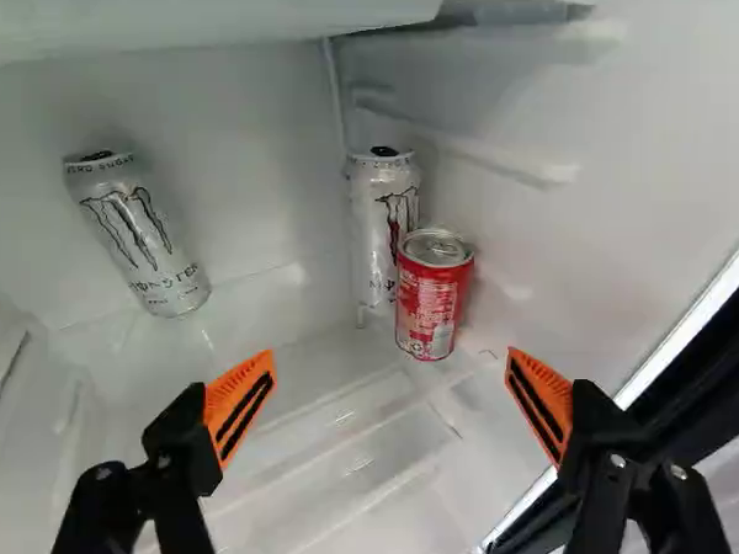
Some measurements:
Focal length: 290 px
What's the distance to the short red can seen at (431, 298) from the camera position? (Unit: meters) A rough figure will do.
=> 0.21
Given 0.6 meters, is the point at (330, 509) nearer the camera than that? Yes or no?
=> Yes
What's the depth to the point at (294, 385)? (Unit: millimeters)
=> 420
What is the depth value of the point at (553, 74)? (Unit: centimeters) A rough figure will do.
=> 15
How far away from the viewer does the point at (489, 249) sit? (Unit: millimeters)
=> 222
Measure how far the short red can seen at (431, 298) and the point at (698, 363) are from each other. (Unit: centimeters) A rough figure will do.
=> 15
